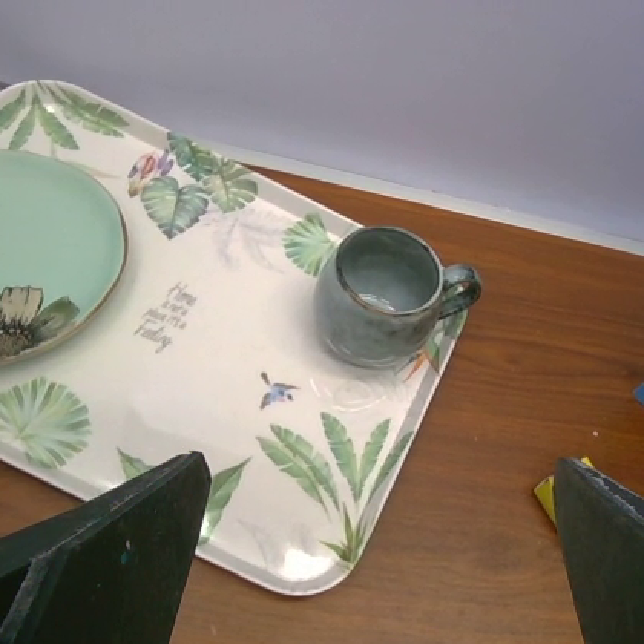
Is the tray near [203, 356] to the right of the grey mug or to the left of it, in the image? left
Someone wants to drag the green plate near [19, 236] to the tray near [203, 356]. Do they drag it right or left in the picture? right
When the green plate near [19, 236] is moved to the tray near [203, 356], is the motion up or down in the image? down
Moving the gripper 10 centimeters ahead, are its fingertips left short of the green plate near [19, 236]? yes
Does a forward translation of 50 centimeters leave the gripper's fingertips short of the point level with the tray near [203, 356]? no
